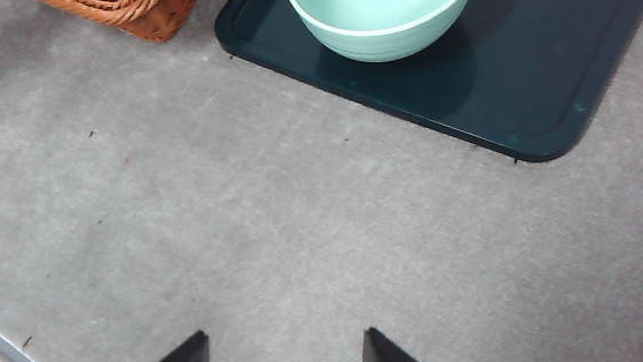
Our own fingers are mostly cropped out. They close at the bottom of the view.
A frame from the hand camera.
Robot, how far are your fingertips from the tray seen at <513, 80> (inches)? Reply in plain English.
The tray seen at <513, 80> sits 10.7 in from the gripper's fingertips.

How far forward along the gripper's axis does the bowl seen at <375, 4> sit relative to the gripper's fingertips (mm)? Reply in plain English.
For the fingertips to be even with the bowl seen at <375, 4>, the arm must advance 299 mm.

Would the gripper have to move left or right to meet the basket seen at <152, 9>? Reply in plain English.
With the gripper as reference, the basket seen at <152, 9> sits to the left.

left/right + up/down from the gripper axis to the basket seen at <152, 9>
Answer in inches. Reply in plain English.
To line the gripper up with the basket seen at <152, 9> in its own frame, it should move 3.6 in left and 3.1 in up.

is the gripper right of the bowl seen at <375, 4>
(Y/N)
N.

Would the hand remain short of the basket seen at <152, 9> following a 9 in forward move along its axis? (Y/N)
Y.

